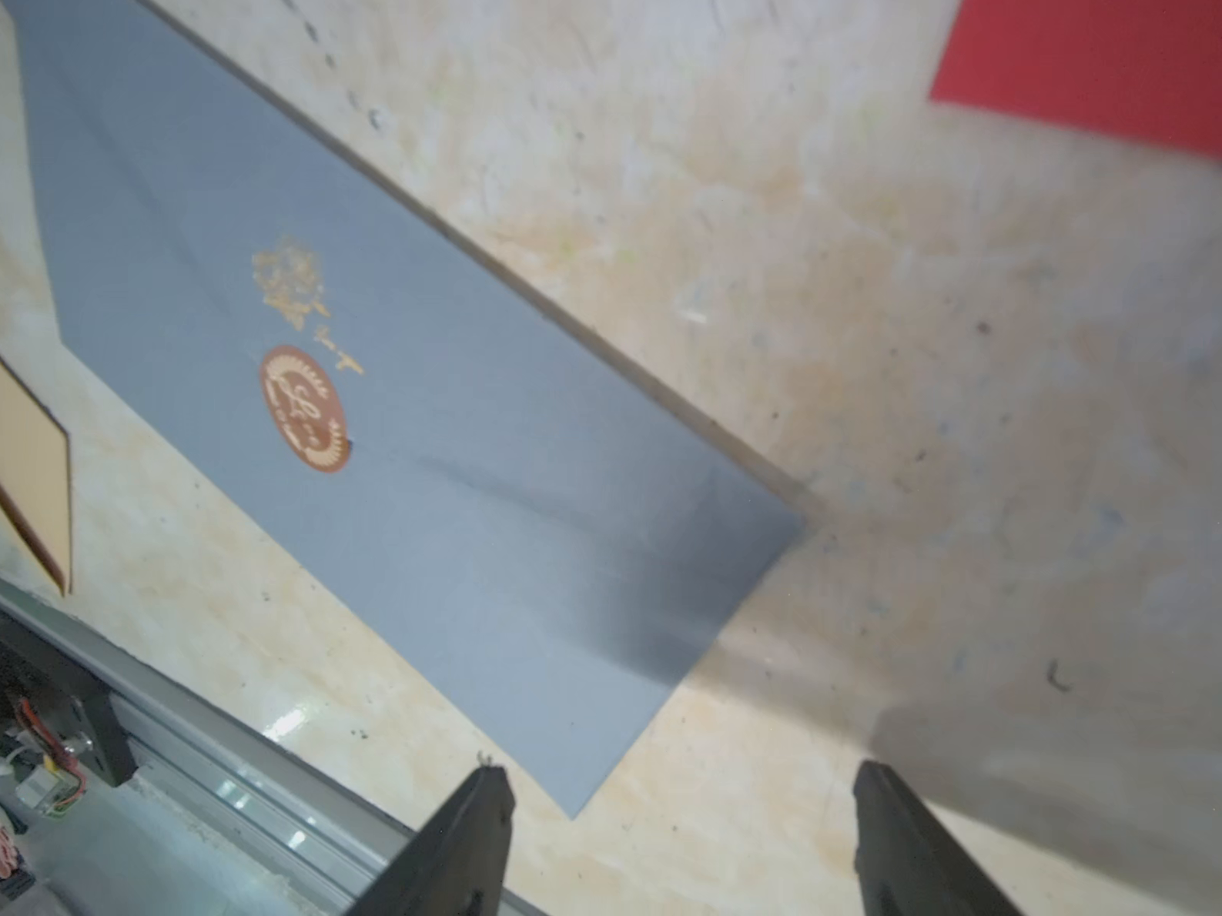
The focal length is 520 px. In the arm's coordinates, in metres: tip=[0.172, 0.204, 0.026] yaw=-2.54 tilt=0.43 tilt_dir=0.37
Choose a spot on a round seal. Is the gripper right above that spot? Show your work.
Round seal: pixel (307, 409)
Where the gripper would land: (719, 712)
Offset right in the picture ≈ -0.111 m
Offset up in the picture ≈ 0.050 m
Picture right, in the arm's axes = (cos(yaw), sin(yaw)) = (cos(-2.54), sin(-2.54)) = (-0.824, -0.566)
Picture up, in the arm's axes = (-sin(yaw), cos(yaw)) = (0.566, -0.824)
Move = offset right × picture right + offset up × picture up = -0.111 × (-0.824, -0.566) + 0.050 × (0.566, -0.824) = (0.120, 0.022) m
New position = tip + move = (0.172, 0.204) + (0.120, 0.022) = (0.292, 0.226) m
Length of the move = √(0.120² + 0.022²) = 0.122 m
Lined up (within 0.02 m)? 0.122 ≥ 0.02, so no
